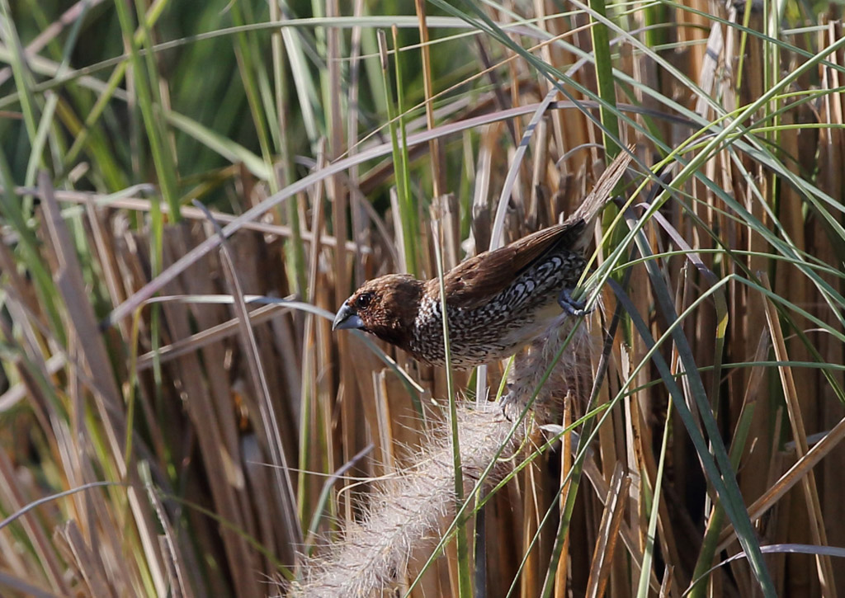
Could you tell me whether the bird would fit into a gap 0.02 meters wide? (Y/N)
N

How long is the bird, as best you can tell in metres?
0.110 meters, roughly.

